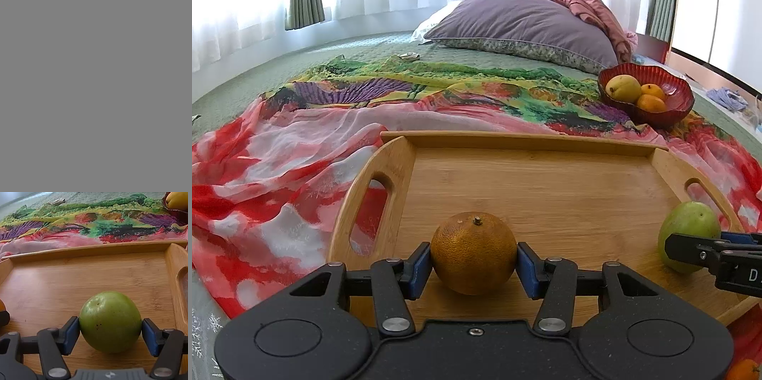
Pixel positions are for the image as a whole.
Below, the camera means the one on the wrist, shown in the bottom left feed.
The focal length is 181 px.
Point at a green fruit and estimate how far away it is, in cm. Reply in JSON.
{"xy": [110, 325], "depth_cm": 12.0}
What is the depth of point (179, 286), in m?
0.210
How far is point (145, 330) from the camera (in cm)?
12.1
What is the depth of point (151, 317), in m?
0.191
